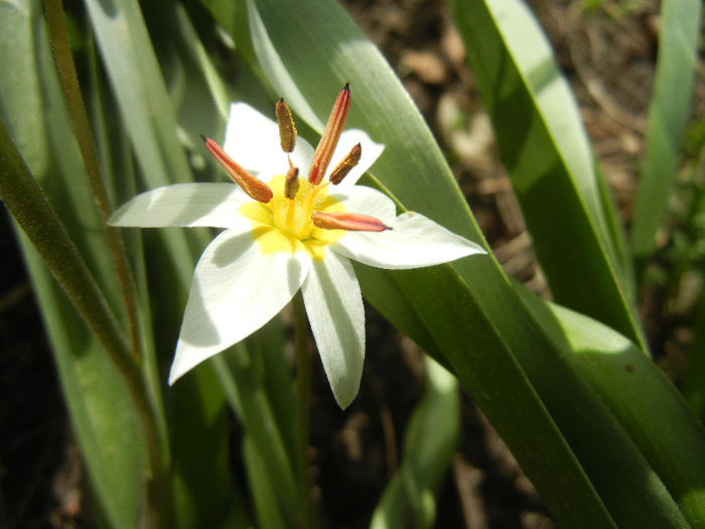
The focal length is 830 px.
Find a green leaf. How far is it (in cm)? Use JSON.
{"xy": [422, 453], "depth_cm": 13.4}
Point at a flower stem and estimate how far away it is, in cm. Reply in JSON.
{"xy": [303, 407], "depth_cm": 10.5}
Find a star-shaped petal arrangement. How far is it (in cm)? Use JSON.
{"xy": [290, 240], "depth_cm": 9.3}
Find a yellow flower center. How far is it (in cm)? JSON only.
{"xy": [293, 219], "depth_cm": 9.5}
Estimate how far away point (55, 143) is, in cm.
10.7
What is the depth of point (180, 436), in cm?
11.7
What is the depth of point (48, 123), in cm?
10.6
